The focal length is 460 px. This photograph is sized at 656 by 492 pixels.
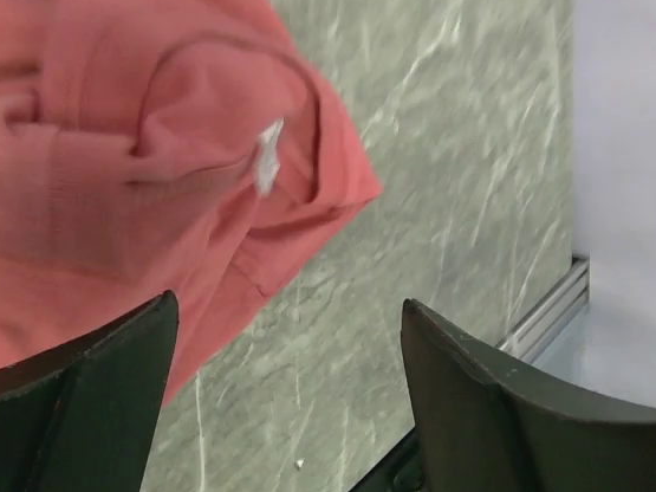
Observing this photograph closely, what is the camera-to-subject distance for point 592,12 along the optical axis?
465 mm

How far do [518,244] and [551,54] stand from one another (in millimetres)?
185

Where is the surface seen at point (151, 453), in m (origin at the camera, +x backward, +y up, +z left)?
(-0.267, -0.124, 0.105)

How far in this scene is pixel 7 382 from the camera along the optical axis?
74 millimetres

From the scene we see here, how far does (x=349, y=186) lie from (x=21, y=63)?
0.169 m

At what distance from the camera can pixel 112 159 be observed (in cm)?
17.9

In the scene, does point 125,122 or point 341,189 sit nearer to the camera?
point 125,122

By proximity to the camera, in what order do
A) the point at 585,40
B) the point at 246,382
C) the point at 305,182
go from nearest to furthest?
the point at 305,182
the point at 246,382
the point at 585,40

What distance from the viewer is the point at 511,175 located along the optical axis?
45.0cm

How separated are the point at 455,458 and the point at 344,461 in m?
0.325

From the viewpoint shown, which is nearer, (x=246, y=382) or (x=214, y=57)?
(x=214, y=57)

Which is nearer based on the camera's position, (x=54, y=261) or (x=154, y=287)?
(x=54, y=261)

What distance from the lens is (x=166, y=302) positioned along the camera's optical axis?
13.5 centimetres

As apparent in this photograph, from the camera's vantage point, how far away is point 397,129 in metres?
0.337

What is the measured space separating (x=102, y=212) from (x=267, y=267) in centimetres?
11.1

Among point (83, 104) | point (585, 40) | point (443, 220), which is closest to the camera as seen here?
point (83, 104)

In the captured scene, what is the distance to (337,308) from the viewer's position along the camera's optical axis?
0.339m

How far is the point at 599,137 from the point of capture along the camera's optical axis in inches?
20.29

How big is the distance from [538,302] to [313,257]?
14.11 inches

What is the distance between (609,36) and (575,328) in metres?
0.369

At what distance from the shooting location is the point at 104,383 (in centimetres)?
9.4

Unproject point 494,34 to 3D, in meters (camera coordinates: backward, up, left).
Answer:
(-0.384, 0.172, -0.136)

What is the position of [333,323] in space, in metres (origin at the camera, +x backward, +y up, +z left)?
(-0.340, -0.057, -0.004)
